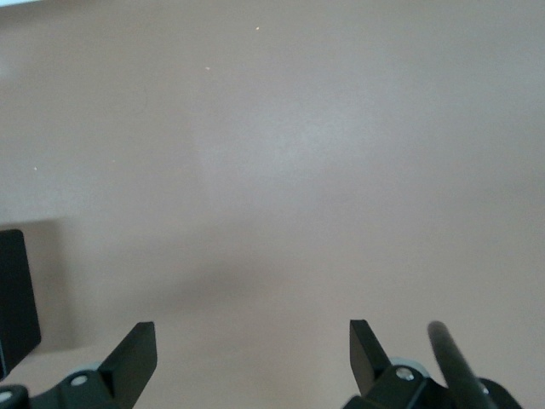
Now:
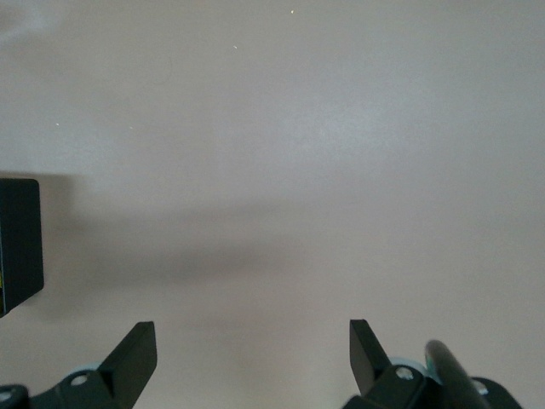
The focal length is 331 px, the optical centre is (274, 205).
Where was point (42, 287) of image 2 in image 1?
[39, 341]
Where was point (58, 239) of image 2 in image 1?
[50, 287]
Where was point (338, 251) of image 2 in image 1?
[338, 250]
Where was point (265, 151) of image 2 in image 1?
[252, 164]
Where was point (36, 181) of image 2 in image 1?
[19, 231]
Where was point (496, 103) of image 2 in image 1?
[458, 88]
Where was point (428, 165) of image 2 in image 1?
[408, 154]
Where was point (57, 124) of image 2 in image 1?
[35, 169]
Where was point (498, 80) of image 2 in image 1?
[456, 67]
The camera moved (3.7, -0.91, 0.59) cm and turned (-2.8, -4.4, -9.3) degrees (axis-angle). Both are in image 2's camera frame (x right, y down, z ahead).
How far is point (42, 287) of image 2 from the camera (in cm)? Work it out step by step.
In image 1: (39, 341)
Lens distortion: small
Corrected for the turn = (39, 341) rotated by (2.8, 4.4, 9.3) degrees = (62, 281)
Disparity in x = 62 - 42 = 20 px
Pixels from centre = 62 - 274 = -212 px
Depth = (focal length * move right - pixels from centre * move ahead) / disparity = (331 * 3.7 - (-212) * 0.59) / 20 = (1224.7 - (-125.08)) / 20 = 1349.78 / 20 = 67.5 cm
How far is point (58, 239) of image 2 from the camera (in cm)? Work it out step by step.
In image 1: (50, 287)
Lens distortion: small
Corrected for the turn = (50, 287) rotated by (2.8, 4.4, 9.3) degrees = (79, 234)
Disparity in x = 79 - 58 = 21 px
Pixels from centre = 79 - 274 = -195 px
Depth = (focal length * move right - pixels from centre * move ahead) / disparity = (331 * 3.7 - (-195) * 0.59) / 21 = (1224.7 - (-115.05)) / 21 = 1339.75 / 21 = 63.8 cm
